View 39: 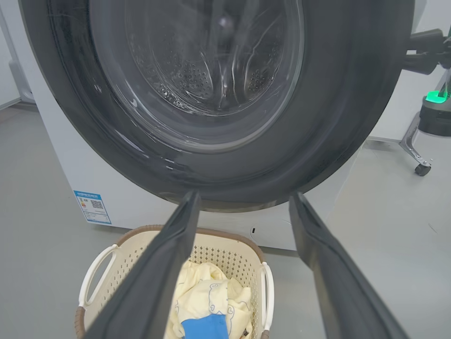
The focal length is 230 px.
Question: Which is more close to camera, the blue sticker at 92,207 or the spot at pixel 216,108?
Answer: the spot at pixel 216,108

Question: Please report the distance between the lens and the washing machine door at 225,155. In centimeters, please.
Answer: 40.0 centimeters

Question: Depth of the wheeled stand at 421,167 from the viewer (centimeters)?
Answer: 93.9 centimeters

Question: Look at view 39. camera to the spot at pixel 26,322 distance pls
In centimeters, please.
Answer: 45.8 centimeters

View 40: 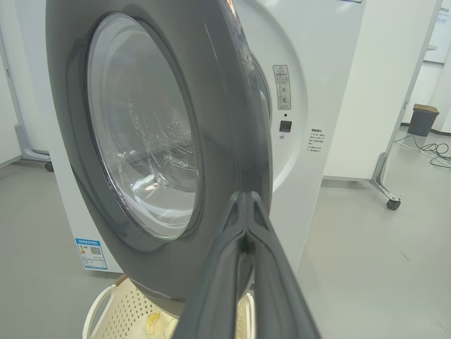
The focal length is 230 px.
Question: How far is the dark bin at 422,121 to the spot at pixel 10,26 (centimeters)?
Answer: 370.9 centimeters

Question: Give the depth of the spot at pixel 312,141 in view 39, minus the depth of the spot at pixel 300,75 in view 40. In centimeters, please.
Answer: -5.6 centimeters

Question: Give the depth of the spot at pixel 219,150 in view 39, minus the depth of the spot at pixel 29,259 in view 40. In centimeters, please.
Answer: -31.1 centimeters

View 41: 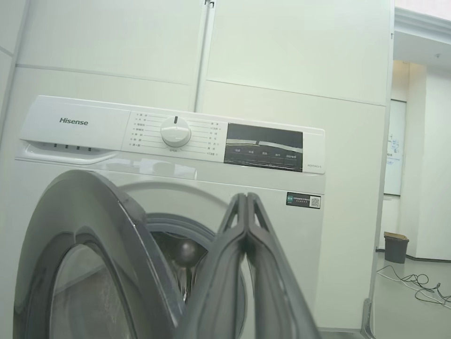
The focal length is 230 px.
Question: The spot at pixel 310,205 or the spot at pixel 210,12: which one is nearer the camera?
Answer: the spot at pixel 310,205

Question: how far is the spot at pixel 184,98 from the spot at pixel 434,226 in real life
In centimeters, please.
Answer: 354.4 centimeters

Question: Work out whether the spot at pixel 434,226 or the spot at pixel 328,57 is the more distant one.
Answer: the spot at pixel 434,226

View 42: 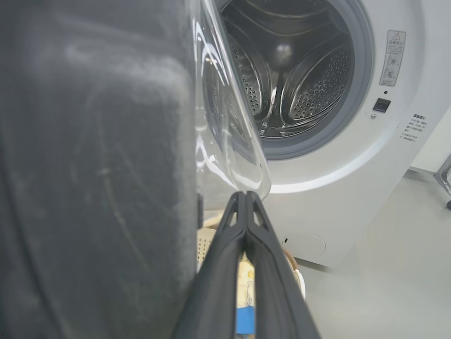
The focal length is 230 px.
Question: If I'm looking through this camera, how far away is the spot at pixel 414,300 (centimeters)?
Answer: 58.7 centimeters

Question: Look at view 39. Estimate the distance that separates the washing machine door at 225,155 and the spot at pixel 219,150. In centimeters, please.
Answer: 1.4 centimeters

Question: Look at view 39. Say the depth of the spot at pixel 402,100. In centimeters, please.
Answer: 94.4 centimeters

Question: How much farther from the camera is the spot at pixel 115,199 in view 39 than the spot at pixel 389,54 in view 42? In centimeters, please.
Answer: 21.3 centimeters

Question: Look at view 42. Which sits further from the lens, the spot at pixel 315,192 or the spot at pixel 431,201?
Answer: the spot at pixel 431,201

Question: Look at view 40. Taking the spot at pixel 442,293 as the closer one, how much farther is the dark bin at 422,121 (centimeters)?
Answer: 194.9 centimeters

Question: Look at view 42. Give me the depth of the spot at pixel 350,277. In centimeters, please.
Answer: 62.9 centimeters

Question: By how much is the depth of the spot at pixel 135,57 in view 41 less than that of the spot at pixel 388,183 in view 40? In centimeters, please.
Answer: 31.2 centimeters

